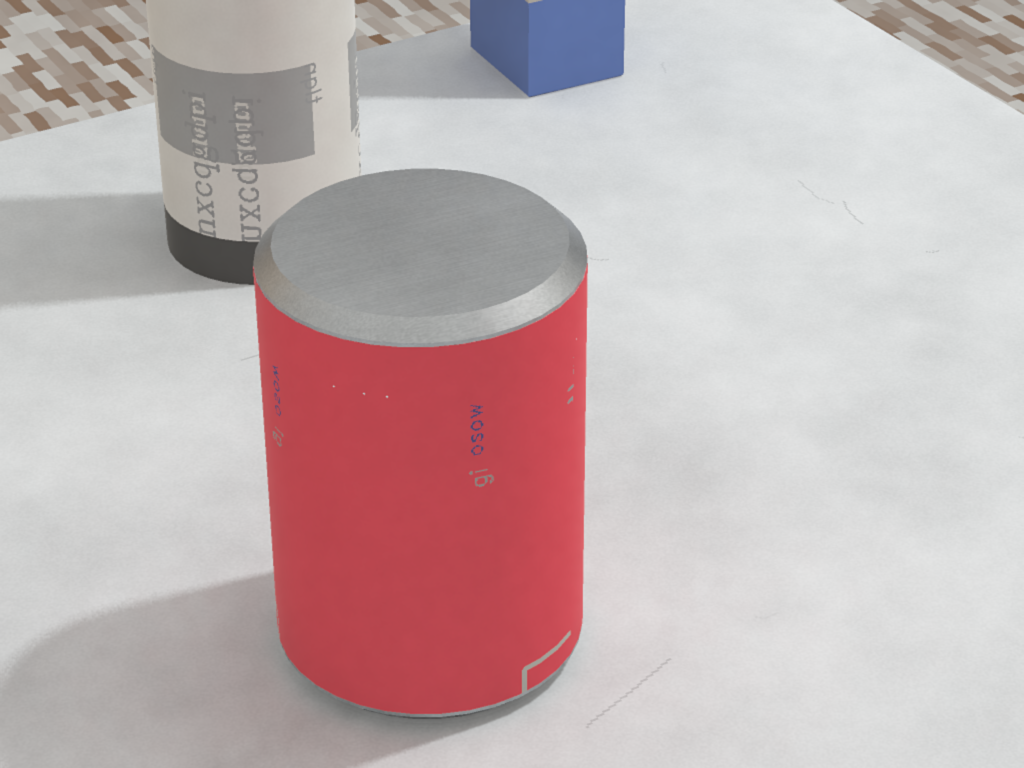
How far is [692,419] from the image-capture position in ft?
2.32

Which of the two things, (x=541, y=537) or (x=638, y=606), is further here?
(x=638, y=606)

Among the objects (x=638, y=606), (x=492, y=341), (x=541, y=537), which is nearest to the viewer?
(x=492, y=341)

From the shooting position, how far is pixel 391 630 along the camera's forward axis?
1.911 feet

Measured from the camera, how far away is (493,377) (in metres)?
0.55

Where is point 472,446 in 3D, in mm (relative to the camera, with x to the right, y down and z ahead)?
(-9, 14, 557)

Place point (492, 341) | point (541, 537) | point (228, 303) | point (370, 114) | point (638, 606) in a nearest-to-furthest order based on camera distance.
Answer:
point (492, 341) → point (541, 537) → point (638, 606) → point (228, 303) → point (370, 114)

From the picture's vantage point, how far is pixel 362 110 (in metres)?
0.86

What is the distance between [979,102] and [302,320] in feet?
1.27

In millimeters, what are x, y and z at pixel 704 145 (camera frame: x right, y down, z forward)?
(63, -78, 842)

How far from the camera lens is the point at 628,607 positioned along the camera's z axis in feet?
2.09

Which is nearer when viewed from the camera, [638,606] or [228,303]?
[638,606]

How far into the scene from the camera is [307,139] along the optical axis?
2.450 feet

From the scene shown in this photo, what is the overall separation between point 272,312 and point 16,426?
172mm

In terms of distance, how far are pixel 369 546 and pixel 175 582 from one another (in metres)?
0.09

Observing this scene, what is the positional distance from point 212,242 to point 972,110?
0.27m

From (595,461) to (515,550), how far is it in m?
0.12

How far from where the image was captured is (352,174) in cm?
76.9

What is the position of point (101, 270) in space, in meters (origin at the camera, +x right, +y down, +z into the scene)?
(-0.124, -0.034, 0.775)

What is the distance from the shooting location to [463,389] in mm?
548

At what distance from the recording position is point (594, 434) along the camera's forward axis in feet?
2.30

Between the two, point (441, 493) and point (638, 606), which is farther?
point (638, 606)

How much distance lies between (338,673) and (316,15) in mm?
217
